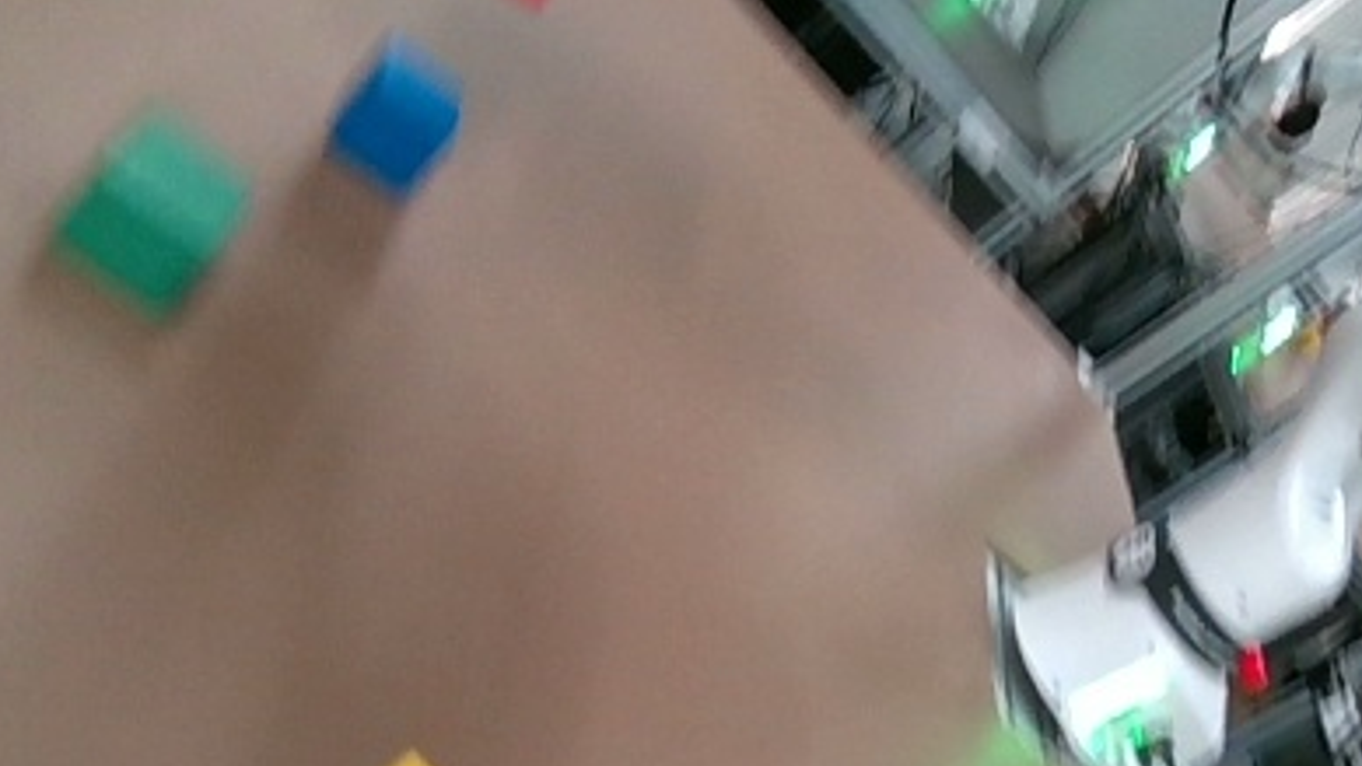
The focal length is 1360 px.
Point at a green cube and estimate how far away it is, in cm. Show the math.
Position in the image: (159, 208)
Edge pixels: (102, 284), (209, 141)
Size in pixels = sqrt((209 - 102)^2 + (284 - 141)^2) = 179 px
True size: about 7.5 cm
Distance = focal length * true size / size in pixels = 1360 * 7.5 / 179 = 57.0 cm
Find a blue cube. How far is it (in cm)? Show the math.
Position in the image: (400, 120)
Edge pixels: (365, 172), (437, 64)
Size in pixels = sqrt((437 - 365)^2 + (172 - 64)^2) = 130 px
True size: about 6.9 cm
Distance = focal length * true size / size in pixels = 1360 * 6.9 / 130 = 72.2 cm
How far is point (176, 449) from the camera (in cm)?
53.6
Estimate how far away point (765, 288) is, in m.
1.089
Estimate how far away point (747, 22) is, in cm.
144.8
